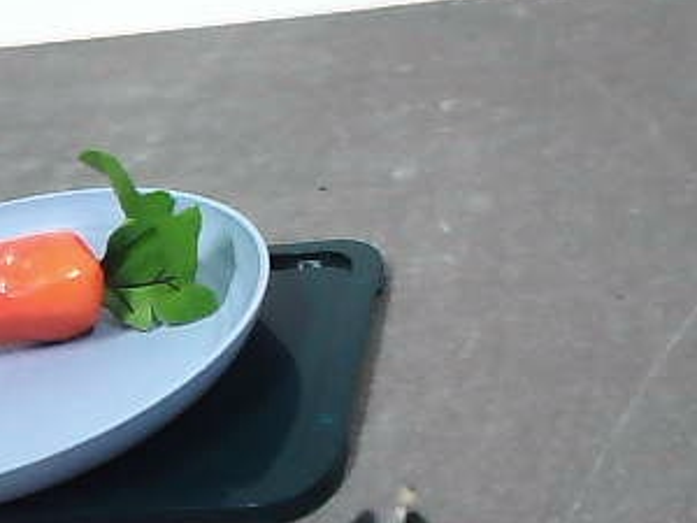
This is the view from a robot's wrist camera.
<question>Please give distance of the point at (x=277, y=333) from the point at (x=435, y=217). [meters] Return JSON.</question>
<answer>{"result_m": 0.108}</answer>
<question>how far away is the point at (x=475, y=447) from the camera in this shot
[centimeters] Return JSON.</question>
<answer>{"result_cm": 32.4}</answer>
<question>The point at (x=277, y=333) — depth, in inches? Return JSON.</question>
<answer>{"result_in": 15.4}</answer>
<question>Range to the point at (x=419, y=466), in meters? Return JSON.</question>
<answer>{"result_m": 0.321}</answer>
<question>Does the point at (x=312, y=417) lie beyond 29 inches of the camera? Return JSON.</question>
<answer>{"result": false}</answer>
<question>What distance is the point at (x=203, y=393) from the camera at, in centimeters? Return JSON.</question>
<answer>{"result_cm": 36.4}</answer>
